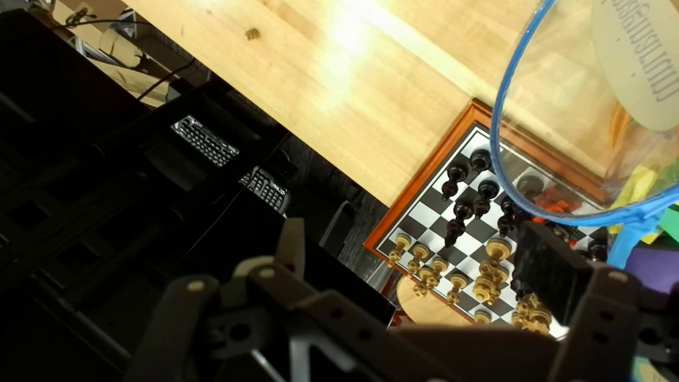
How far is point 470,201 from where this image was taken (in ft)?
1.90

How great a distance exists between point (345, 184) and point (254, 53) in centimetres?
141.0

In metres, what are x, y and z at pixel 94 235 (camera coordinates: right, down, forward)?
(-0.578, 0.104, 0.915)

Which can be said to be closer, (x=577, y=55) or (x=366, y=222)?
(x=577, y=55)

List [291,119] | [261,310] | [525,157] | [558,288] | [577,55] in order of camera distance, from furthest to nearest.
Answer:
[291,119] > [525,157] > [577,55] > [558,288] > [261,310]

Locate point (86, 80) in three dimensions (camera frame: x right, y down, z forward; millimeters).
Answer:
(-774, -337, 1188)

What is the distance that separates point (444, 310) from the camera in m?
1.28

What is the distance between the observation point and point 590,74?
43.1 cm

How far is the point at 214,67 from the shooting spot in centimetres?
72.4

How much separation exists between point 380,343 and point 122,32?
2733 millimetres

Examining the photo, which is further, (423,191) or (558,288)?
(423,191)

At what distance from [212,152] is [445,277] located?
79.9cm

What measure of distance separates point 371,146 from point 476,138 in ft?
0.59

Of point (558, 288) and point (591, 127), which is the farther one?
point (591, 127)

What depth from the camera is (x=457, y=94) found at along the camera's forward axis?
517mm

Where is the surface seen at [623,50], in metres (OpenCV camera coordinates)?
(0.210, -0.104, 0.289)

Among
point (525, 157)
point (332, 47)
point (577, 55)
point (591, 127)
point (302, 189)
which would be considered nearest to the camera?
point (577, 55)

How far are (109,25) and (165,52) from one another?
0.35 metres

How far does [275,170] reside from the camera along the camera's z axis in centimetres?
127.8

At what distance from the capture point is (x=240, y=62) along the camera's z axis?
68.4cm

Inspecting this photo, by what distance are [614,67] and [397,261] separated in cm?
50.5

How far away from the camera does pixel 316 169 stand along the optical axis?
82.32 inches

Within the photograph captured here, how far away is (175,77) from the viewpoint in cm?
147.7
